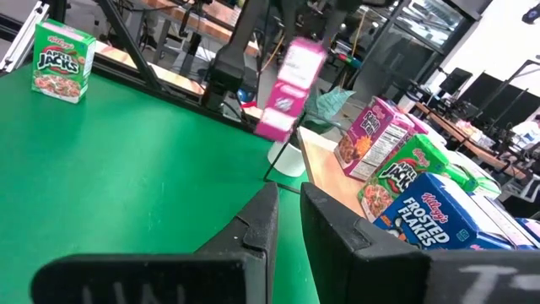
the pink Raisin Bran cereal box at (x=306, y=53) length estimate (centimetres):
12.5
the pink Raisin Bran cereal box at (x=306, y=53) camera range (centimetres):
30.5
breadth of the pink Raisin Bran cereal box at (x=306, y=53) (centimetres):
4.1
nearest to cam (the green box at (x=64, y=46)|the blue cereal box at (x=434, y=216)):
blue cereal box
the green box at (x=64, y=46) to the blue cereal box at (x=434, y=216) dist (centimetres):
57.8
